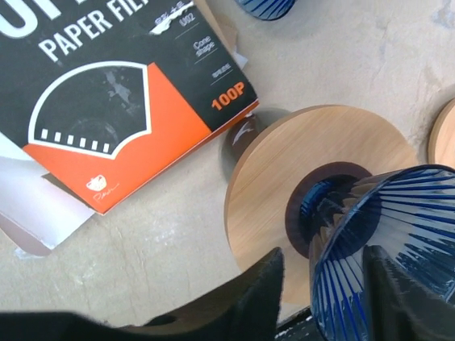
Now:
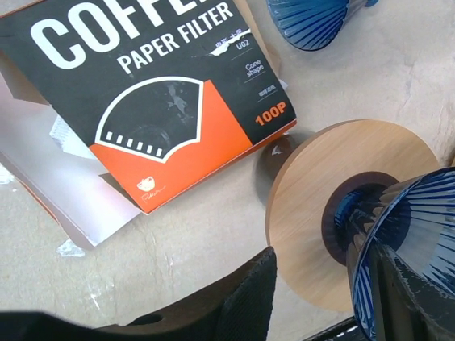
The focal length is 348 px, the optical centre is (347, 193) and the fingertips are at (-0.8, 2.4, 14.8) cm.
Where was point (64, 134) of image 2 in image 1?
out of view
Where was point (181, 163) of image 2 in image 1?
[133, 157]
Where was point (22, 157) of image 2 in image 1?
out of view
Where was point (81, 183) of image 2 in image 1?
[23, 184]
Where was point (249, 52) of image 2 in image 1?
[196, 28]
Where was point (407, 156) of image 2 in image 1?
[375, 143]
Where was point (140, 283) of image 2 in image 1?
[111, 278]
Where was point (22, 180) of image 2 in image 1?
out of view
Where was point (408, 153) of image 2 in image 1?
[375, 140]
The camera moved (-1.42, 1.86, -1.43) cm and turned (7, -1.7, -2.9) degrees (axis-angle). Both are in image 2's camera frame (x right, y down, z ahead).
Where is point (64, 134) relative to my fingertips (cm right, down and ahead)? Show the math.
Match in image 1: out of view, so can't triangulate
Depth ≈ 21.0 cm
Right of the camera ≈ -17.4 cm
Down from the camera ≈ -3.6 cm
Offset = (right, down, depth) - fingertips = (-17.4, -3.6, 21.0) - (-0.8, 2.4, 14.8) = (-16.6, -6.0, 6.2) cm
Between the fingers? no
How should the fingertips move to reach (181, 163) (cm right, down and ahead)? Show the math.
Match in image 1: (133, 157)
Lens distortion: small
Corrected for the turn = (133, 157) rotated by (-7, 1.7, 2.9) degrees = (149, 190)
Shift in x = 149 - 181 = -32 px
Pixels from centre = 149 - 347 = -198 px
Depth = (focal length × move right - pixels from centre × move ahead) / shift = (348 × (-1.42) - (-198) × (-1.43)) / (-32) = (-494.16 - 283.14) / (-32) = -777.3 / (-32) = 24.3 cm
Right of the camera = (x - centre x) × depth / focal length = (181 - 347) × 24.3 / 348 = -11.6 cm
Down from the camera = (y - centre y) × depth / focal length = (163 - 193) × 24.3 / 348 = -2.1 cm
Offset = (right, down, depth) - fingertips = (-11.6, -2.1, 24.3) - (-0.8, 2.4, 14.8) = (-10.8, -4.5, 9.5) cm
Between the fingers? no
